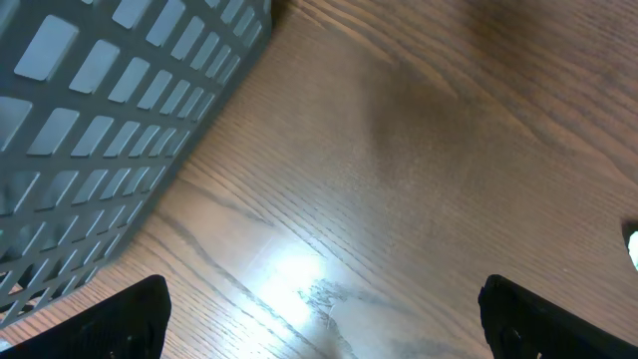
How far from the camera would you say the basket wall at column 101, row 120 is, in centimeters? About 16.8 centimeters from the camera.
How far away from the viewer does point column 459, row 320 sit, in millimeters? Maybe 279 millimeters.
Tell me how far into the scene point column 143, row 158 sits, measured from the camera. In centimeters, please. That's 22.9 centimeters.
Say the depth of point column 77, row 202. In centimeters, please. 19.5 centimeters, roughly.
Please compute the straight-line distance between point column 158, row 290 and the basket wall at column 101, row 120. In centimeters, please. Approximately 12.0 centimeters.
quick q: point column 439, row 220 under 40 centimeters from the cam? Yep
